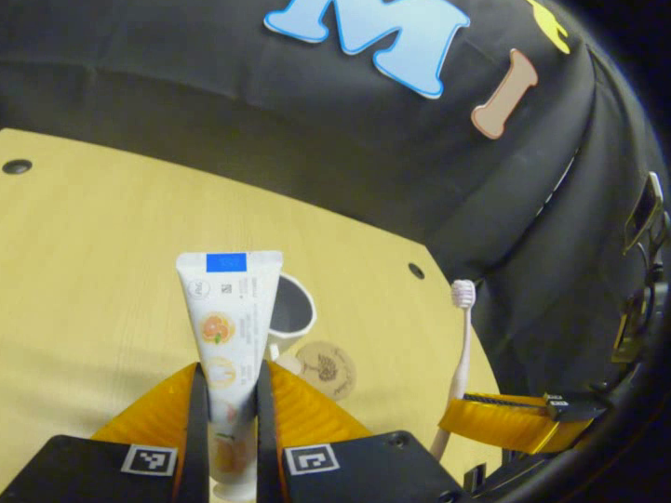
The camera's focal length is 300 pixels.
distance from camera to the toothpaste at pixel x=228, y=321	10cm
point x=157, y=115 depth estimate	45cm
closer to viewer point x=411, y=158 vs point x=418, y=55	Point x=418, y=55
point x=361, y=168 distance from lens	68cm
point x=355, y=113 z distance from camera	57cm
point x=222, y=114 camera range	50cm
